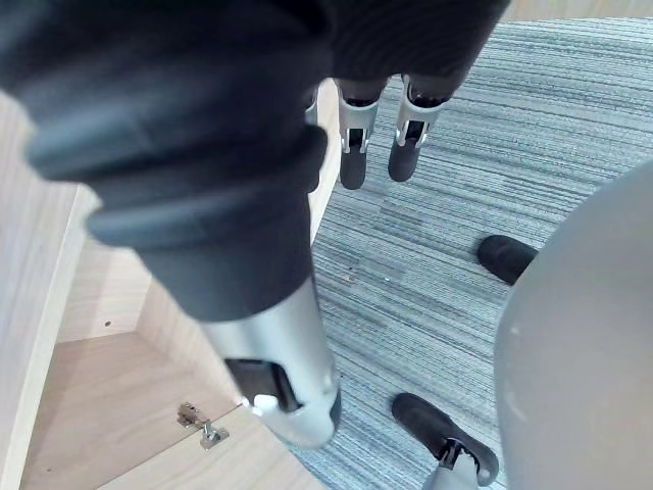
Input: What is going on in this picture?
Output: A robotic hand with black and silver fingers is held over a striped carpet, beside an open light wood cabinet with a metal hinge.
Input: Let me check the distance from the carpet at (490, 123) to the spot at (566, 64). (Unit: centimetres) Leave out the unit.
Output: 14.3
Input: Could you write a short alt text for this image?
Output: Close-up of mechanical fingers next to a wooden cabinet in a carpeted room.
Input: Need to know how much deeper the carpet at (490, 123) is than the spot at (535, 321). (Unit: centimetres) Leave out the unit.
Output: 38.8
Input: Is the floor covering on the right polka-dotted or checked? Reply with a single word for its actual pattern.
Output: Striped
